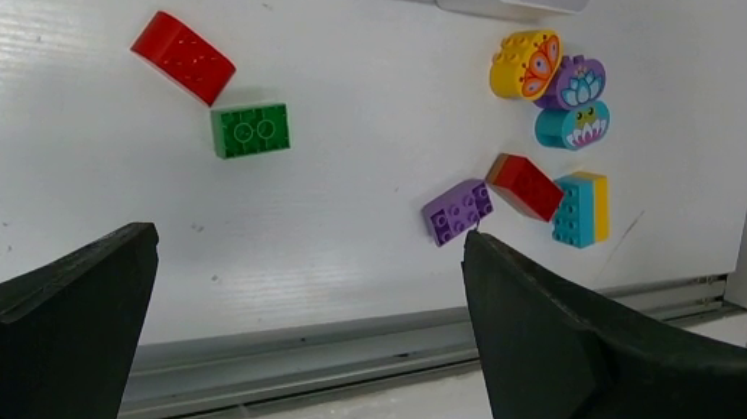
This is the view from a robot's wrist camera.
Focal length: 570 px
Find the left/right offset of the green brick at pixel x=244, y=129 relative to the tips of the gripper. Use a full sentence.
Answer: The left/right gap between the gripper fingers and the green brick at pixel x=244, y=129 measures 5.2 cm left.
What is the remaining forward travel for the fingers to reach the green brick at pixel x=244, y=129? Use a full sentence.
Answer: The approach-axis offset between the TCP and the green brick at pixel x=244, y=129 is 18.3 cm.
